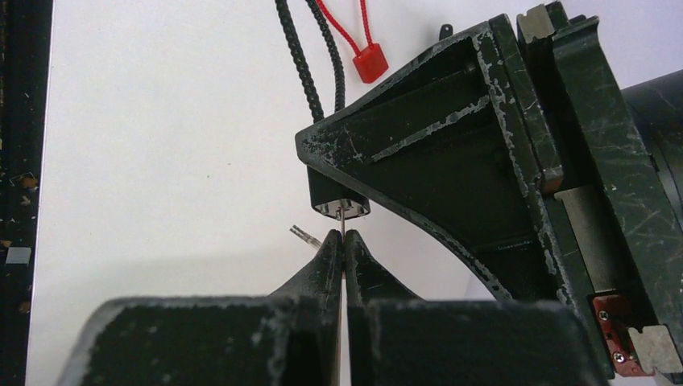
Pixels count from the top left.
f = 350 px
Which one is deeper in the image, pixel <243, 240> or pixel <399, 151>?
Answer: Pixel <243, 240>.
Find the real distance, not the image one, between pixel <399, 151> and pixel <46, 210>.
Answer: 0.268 m.
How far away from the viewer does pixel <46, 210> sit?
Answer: 0.247 m.
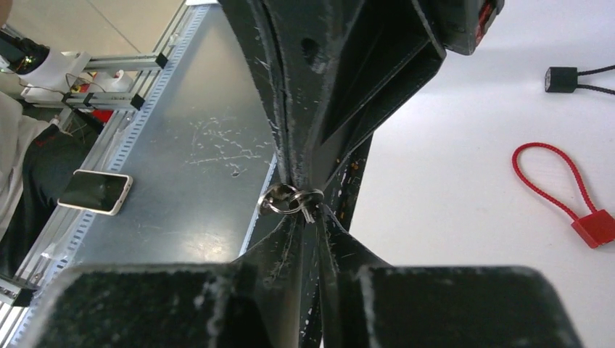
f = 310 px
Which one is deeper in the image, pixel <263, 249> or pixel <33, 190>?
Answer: Pixel <33, 190>.
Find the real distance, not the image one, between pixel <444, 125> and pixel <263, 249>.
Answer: 0.430 m.
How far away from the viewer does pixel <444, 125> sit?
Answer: 0.456 m.
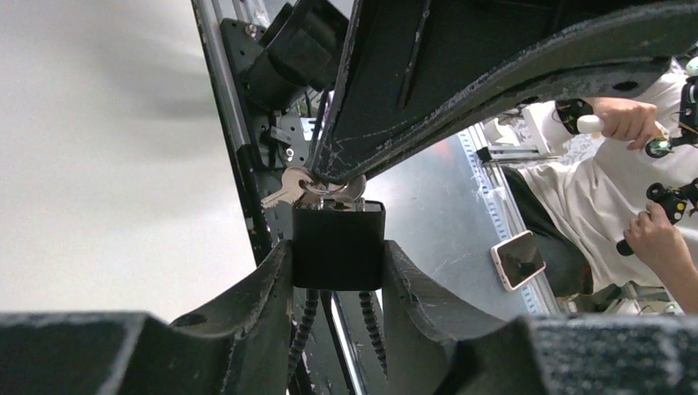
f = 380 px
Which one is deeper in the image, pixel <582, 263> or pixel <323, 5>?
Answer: Pixel <582, 263>.
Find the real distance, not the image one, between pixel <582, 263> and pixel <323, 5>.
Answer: 0.916 m.
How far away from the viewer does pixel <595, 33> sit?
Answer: 0.101 m.
